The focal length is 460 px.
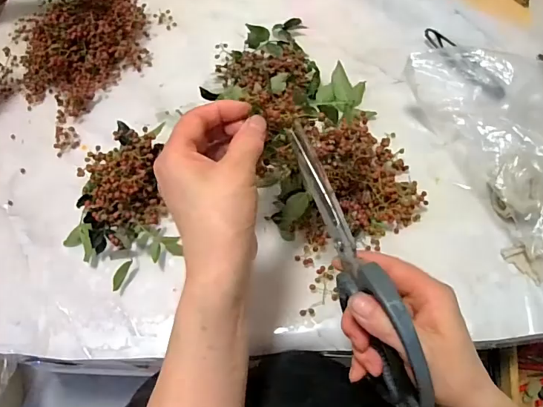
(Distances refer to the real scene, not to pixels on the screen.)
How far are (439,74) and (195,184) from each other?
11.83 inches

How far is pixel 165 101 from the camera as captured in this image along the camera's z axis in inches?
21.42

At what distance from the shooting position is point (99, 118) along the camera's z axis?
1.765 feet

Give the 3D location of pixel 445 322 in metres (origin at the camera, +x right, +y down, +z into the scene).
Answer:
(0.114, 0.076, 0.276)

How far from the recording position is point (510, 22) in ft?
2.010

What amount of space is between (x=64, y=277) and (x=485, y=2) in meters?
0.720

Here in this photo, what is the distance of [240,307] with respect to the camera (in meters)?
0.294

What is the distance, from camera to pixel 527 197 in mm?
446

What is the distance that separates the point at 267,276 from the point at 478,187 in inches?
10.27

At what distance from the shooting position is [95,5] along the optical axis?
21.72 inches

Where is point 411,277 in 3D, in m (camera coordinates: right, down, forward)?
(0.095, 0.049, 0.295)

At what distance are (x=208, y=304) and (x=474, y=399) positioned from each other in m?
0.185

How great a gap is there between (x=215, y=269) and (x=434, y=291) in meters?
0.145

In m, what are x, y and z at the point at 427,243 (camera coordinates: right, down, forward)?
(0.166, 0.040, 0.468)

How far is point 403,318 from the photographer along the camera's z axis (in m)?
0.264

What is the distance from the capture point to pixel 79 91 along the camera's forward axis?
536 millimetres

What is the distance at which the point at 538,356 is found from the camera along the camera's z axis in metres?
0.642
